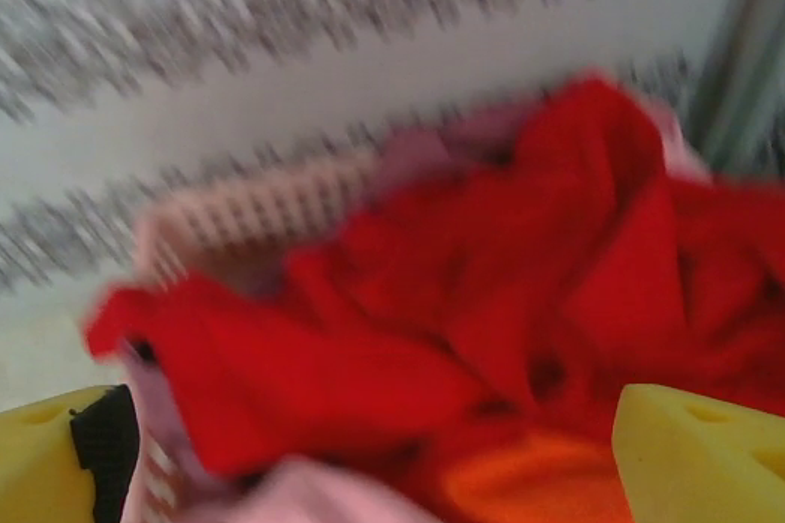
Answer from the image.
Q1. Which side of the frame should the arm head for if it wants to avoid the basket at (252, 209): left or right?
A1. Right.

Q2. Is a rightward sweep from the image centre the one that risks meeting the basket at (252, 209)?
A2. No.

